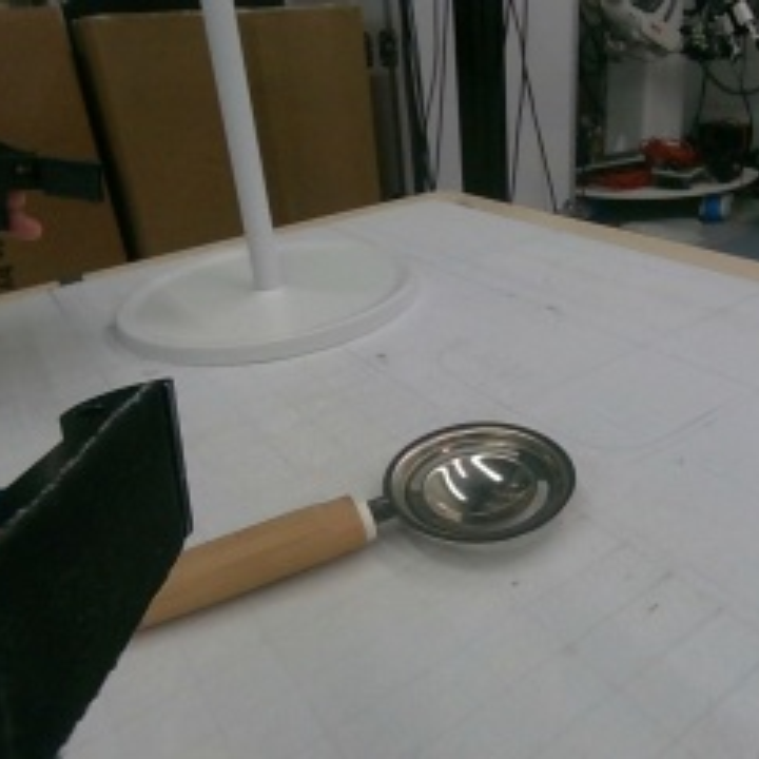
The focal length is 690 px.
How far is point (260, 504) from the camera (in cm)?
28.0
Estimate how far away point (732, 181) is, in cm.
281.9
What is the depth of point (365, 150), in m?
2.143
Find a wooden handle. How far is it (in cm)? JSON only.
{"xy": [302, 539], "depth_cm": 23.5}
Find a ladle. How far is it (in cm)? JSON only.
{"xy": [479, 479], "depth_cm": 26.6}
